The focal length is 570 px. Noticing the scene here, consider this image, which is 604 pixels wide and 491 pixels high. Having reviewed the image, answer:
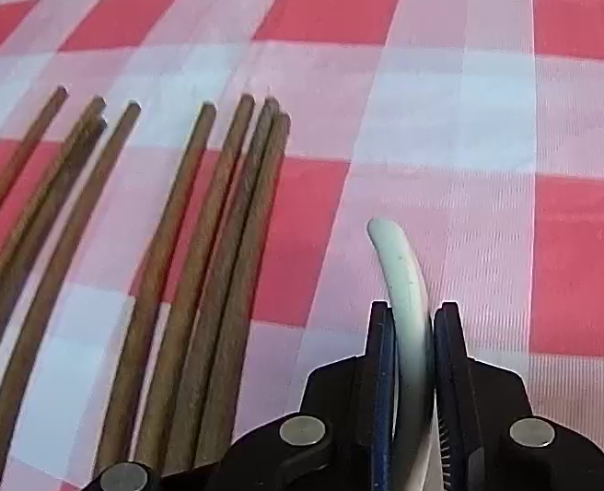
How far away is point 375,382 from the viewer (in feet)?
0.29

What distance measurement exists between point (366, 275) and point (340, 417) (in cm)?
7.0

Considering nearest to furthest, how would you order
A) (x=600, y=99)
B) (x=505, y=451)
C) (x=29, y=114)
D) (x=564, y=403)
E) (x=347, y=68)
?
1. (x=505, y=451)
2. (x=564, y=403)
3. (x=600, y=99)
4. (x=347, y=68)
5. (x=29, y=114)

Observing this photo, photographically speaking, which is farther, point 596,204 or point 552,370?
point 596,204

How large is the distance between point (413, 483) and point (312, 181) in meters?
0.10

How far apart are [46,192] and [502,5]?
0.19 metres

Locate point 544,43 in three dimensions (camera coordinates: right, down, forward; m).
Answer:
(0.089, -0.075, 0.188)

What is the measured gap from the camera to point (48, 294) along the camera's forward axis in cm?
17.0

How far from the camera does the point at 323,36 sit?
0.21 meters

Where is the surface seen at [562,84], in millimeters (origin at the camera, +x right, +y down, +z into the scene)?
(88, -55, 174)

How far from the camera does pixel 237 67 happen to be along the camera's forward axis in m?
0.21

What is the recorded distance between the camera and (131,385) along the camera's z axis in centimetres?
14.7

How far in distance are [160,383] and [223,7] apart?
0.17 meters

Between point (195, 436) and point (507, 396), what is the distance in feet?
0.27

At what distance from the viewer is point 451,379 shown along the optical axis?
89mm

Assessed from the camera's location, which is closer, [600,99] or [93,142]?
[600,99]

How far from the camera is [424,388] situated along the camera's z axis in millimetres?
114

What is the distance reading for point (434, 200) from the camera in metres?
0.16

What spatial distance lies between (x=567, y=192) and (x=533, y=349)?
0.05 m

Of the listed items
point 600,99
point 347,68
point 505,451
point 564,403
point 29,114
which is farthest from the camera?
point 29,114

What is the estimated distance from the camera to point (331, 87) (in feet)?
0.64

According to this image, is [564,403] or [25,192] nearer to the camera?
[564,403]

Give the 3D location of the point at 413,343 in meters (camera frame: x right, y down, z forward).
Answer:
(0.023, 0.021, 0.116)
